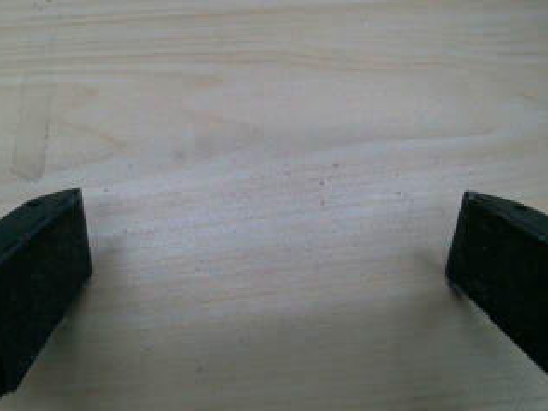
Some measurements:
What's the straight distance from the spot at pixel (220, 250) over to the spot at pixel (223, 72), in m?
about 0.068 m
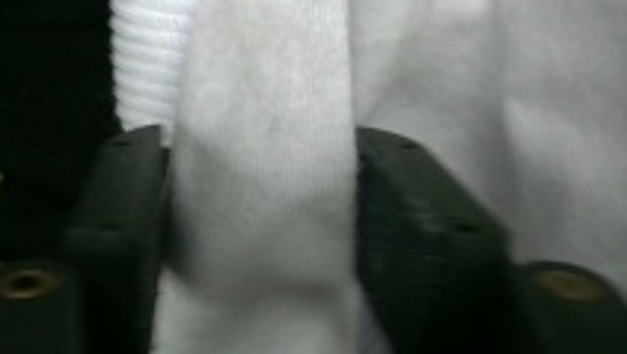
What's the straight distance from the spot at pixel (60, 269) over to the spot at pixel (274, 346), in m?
about 0.046 m
